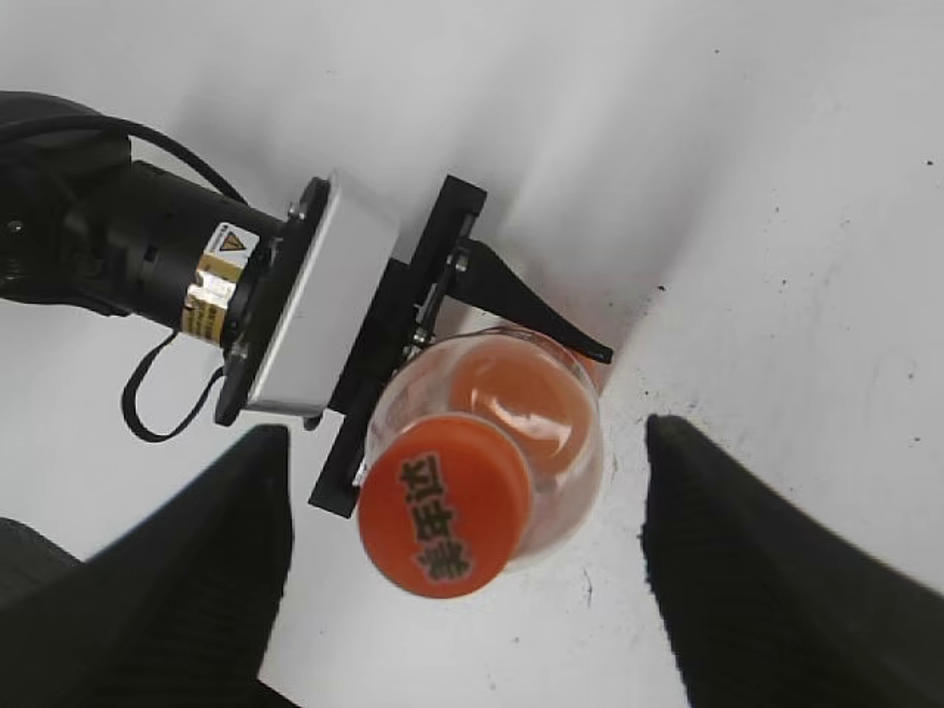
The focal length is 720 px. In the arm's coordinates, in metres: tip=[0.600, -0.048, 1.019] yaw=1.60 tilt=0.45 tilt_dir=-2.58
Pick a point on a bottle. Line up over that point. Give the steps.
Bottle: at (483, 446)
Where the gripper would land: (476, 469)
Offset right in the image ≈ 0.001 m
Offset up in the image ≈ 0.003 m
Image right, in the arm's axes = (cos(yaw), sin(yaw)) = (cos(1.60), sin(1.60)) = (-0.029, 1.000)
Image up, in the arm's axes = (-sin(yaw), cos(yaw)) = (-1.000, -0.029)
Move = offset right × image right + offset up × image up = 0.001 × (-0.029, 1.000) + 0.003 × (-1.000, -0.029) = (-0.003, 0.001) m
Target = tip + move = (0.600, -0.048) + (-0.003, 0.001) = (0.597, -0.047) m
Length of the move = √((-0.003)² + 0.001²) = 0.003 m
Lined up before moving (within 0.02 m)? 0.003 < 0.02, so yes
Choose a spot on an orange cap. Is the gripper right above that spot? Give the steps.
Orange cap: at (444, 512)
Where the gripper would land: (476, 469)
Offset right in the image ≈ -0.005 m
Offset up in the image ≈ -0.008 m
Image right, in the arm's axes = (cos(yaw), sin(yaw)) = (cos(1.60), sin(1.60)) = (-0.029, 1.000)
Image up, in the arm's axes = (-sin(yaw), cos(yaw)) = (-1.000, -0.029)
Move = offset right × image right + offset up × image up = -0.005 × (-0.029, 1.000) + (-0.008) × (-1.000, -0.029) = (0.008, -0.005) m
Target = tip + move = (0.600, -0.048) + (0.008, -0.005) = (0.608, -0.053) m
Length of the move = √(0.008² + (-0.005)²) = 0.009 m
Lined up (within 0.02 m)? 0.009 < 0.02, so yes
